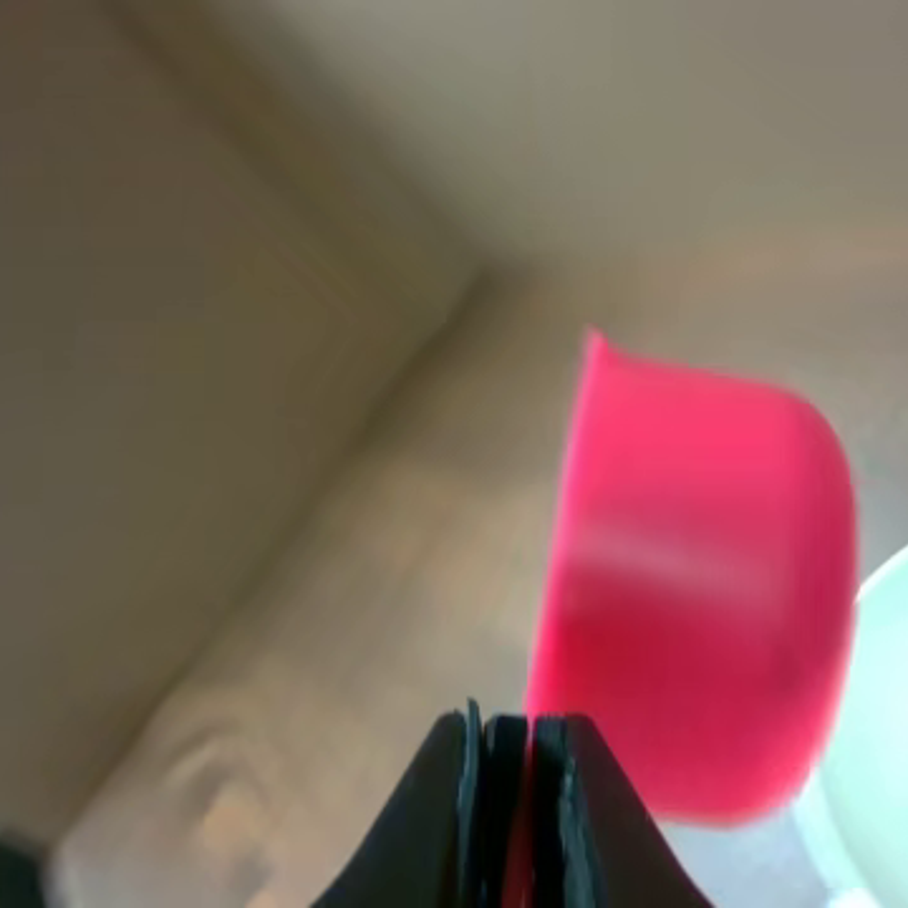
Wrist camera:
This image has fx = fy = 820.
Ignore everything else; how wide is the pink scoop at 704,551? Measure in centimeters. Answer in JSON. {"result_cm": 4.3}
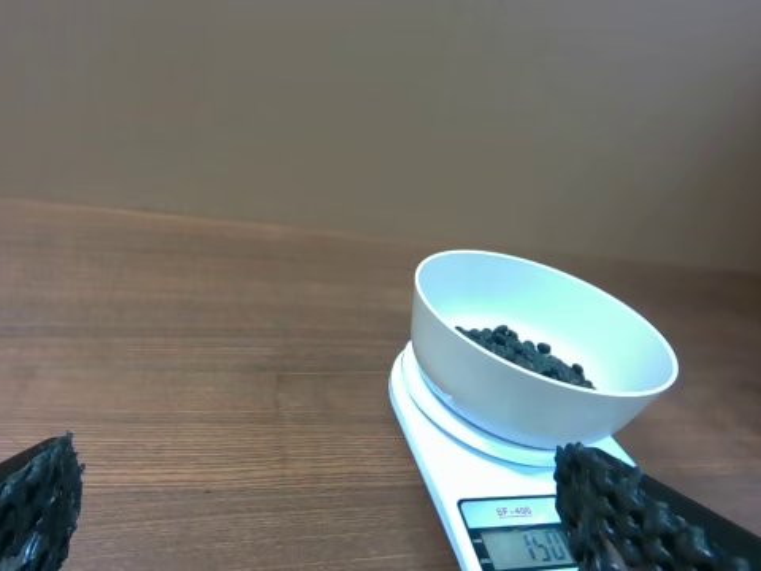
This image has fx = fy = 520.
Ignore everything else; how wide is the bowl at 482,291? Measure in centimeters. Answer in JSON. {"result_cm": 13.5}
